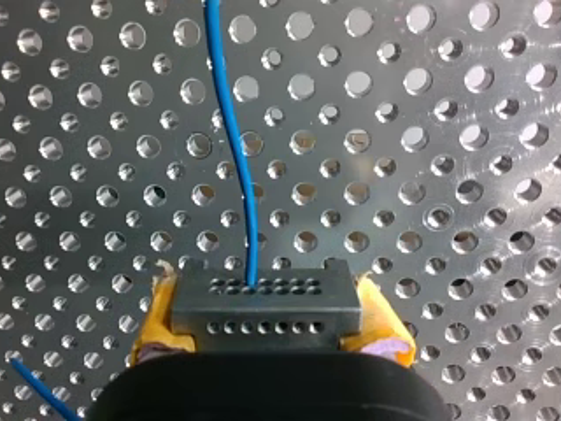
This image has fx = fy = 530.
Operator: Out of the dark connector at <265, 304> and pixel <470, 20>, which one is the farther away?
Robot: Pixel <470, 20>
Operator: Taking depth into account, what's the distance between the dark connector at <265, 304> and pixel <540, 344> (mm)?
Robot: 151mm
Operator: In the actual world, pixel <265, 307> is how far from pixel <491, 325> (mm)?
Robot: 135mm
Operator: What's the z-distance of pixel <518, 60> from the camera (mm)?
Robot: 183mm
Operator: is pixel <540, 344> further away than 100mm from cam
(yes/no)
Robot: Yes
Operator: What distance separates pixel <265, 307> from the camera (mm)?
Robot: 118mm
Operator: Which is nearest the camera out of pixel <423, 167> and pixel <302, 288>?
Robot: Pixel <302, 288>
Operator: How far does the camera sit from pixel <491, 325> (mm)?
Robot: 217mm
